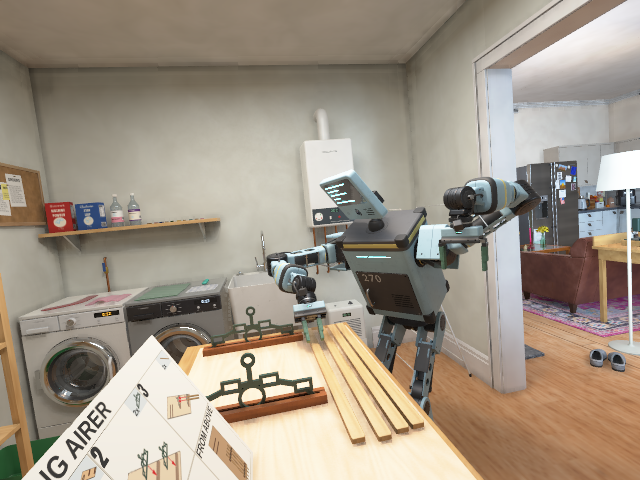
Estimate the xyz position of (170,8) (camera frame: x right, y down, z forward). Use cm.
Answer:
(-88.4, -136.9, 196.5)

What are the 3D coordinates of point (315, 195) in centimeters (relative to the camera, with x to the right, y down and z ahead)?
(-3.6, -35.8, 267.6)

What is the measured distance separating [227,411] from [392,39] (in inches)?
109.38

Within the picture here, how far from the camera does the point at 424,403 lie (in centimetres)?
140.2

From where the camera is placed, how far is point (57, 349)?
2.078 metres

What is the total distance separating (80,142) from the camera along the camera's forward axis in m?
2.584

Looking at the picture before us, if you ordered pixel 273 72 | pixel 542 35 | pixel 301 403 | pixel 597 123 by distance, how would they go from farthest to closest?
1. pixel 597 123
2. pixel 273 72
3. pixel 542 35
4. pixel 301 403

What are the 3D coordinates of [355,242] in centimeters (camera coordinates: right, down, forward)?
(15.2, 1.1, 142.0)

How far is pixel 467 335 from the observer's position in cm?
255.5

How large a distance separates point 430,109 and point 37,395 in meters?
3.451

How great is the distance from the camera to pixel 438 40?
98.75 inches

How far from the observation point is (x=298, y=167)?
114.74 inches

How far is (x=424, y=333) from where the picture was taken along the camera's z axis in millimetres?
1619

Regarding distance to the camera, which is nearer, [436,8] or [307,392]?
[307,392]

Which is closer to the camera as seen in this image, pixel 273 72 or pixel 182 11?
pixel 182 11

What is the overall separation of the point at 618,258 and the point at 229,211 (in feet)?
11.506

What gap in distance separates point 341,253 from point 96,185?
218.5cm

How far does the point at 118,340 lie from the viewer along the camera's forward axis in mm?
2185

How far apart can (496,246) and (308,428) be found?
187.5 cm

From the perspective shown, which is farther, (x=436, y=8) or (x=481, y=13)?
(x=436, y=8)

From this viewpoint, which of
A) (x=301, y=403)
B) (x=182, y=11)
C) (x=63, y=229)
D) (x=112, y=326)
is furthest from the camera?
(x=63, y=229)

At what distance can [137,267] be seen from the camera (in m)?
2.717

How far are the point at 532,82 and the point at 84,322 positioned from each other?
248.00 inches
